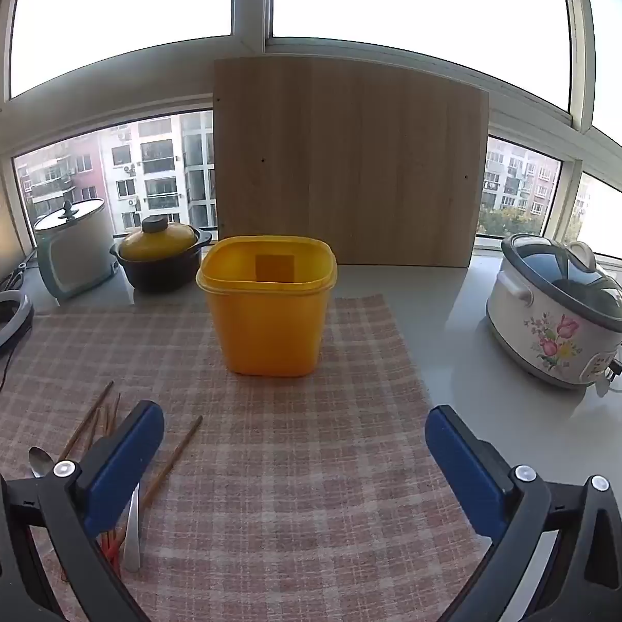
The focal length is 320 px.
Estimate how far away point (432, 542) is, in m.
0.216
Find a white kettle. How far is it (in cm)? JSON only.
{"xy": [73, 237], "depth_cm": 48.4}
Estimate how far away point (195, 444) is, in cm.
31.0
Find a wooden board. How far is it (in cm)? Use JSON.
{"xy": [365, 159], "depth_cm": 53.4}
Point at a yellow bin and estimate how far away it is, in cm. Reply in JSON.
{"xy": [268, 289], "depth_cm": 30.0}
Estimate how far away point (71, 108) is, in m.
0.449
